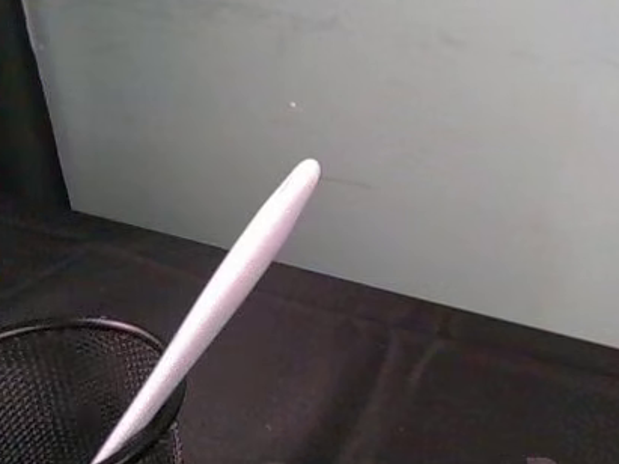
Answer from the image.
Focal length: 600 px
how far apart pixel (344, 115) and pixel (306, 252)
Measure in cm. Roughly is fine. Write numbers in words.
Twenty-two centimetres
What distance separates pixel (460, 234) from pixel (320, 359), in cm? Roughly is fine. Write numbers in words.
Forty-two centimetres
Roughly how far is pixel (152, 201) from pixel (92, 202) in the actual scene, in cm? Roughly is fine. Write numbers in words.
Thirteen centimetres
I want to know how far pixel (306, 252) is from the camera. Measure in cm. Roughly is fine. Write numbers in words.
Eighty-six centimetres
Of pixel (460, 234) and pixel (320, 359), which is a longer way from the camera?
Pixel (460, 234)
